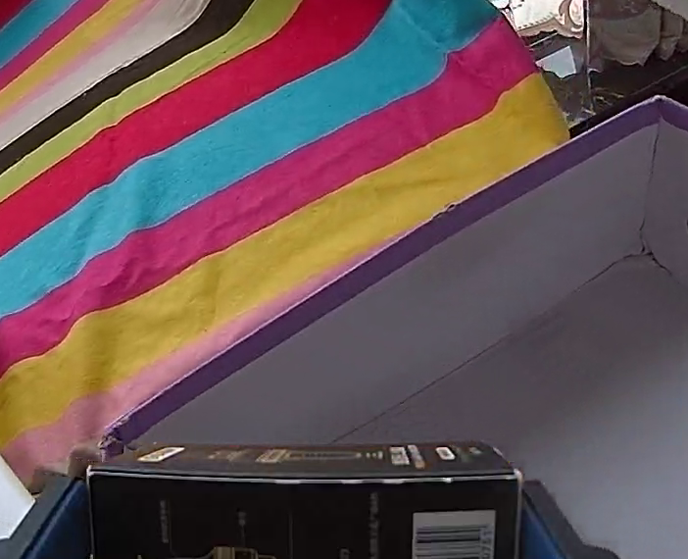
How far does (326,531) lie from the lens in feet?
0.331

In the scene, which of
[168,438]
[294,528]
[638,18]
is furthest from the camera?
[638,18]

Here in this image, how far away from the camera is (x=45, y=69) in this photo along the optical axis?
0.507 meters

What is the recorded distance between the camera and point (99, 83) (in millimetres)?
446

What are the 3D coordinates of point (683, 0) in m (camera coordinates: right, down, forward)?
(0.230, -0.189, 0.327)

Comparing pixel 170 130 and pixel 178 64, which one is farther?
pixel 178 64

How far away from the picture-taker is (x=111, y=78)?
1.450ft

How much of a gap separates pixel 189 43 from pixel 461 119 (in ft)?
0.822

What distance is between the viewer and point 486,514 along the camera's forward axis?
0.098 m

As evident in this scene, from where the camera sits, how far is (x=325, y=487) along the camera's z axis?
0.335ft

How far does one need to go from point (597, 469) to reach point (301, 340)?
0.522ft

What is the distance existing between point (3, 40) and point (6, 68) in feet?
0.160

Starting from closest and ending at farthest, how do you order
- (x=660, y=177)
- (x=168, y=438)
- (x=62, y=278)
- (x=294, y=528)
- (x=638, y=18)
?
(x=294, y=528)
(x=168, y=438)
(x=660, y=177)
(x=62, y=278)
(x=638, y=18)

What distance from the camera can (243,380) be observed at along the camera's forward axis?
9.63 inches

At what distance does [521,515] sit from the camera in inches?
3.93

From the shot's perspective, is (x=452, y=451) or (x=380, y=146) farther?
(x=380, y=146)

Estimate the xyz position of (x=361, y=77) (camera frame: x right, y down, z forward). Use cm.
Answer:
(1.1, -11.4, 33.0)

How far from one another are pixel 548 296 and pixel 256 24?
0.893 ft

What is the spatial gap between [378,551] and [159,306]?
0.664 feet

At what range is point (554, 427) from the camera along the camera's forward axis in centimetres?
28.7

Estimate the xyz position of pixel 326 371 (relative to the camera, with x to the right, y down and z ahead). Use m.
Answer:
(-0.008, 0.041, 0.267)

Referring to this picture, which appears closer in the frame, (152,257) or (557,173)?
(557,173)

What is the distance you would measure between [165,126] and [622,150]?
27.0cm
